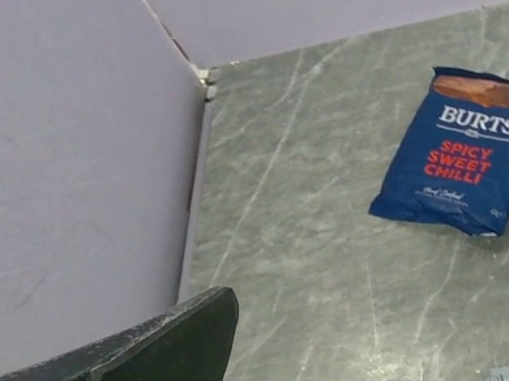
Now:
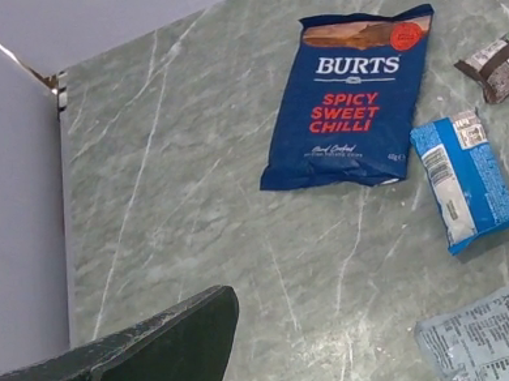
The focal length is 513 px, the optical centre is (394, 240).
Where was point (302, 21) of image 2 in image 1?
[435, 69]
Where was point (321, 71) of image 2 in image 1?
[444, 118]
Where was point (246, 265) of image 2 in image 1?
[342, 278]
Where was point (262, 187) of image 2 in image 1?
[371, 211]
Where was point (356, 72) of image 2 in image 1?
[476, 126]
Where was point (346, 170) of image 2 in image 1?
[450, 214]
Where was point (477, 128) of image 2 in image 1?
out of view
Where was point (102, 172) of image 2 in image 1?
[233, 165]
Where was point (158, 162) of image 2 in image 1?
[283, 167]
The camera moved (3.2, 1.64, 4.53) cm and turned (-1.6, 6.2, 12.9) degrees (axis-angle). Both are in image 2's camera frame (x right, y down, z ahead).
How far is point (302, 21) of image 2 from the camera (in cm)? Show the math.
Match in image 1: (435, 69)
Lens distortion: small
Without the rotation = (435, 69) rotated by (1.6, -6.2, -12.9) degrees = (339, 54)
Shift in x = 339 - 302 = 37 px
Pixels from centre = 339 - 394 = -55 px
Depth = (focal length × move right - pixels from centre × move ahead) / shift = (513 × 3.2 - (-55) × 4.53) / 37 = (1641.6 - (-249.15)) / 37 = 1890.75 / 37 = 51.1 cm
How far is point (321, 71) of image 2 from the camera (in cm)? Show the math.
Match in image 1: (444, 118)
Lens distortion: small
Without the rotation = (444, 118) rotated by (1.6, -6.2, -12.9) degrees = (359, 101)
Shift in x = 359 - 321 = 38 px
Pixels from centre = 359 - 394 = -35 px
Depth = (focal length × move right - pixels from centre × move ahead) / shift = (513 × 3.2 - (-35) × 4.53) / 38 = (1641.6 - (-158.55)) / 38 = 1800.15 / 38 = 47.4 cm
